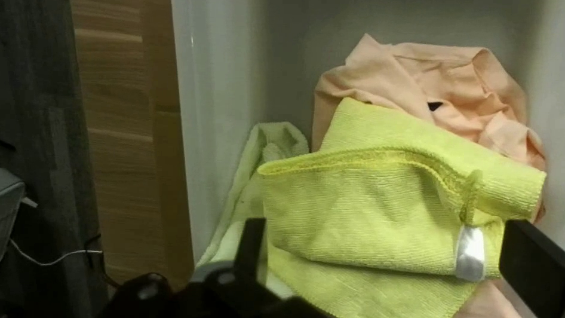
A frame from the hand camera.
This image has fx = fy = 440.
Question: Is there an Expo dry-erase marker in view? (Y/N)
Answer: N

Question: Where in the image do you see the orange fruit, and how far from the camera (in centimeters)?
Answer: I can't spot any orange fruit.

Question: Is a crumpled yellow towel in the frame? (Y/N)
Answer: Y

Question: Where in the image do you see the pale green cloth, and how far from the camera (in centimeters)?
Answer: (x=278, y=135), 38 cm

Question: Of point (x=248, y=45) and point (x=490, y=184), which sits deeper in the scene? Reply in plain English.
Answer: Point (x=248, y=45), by depth.

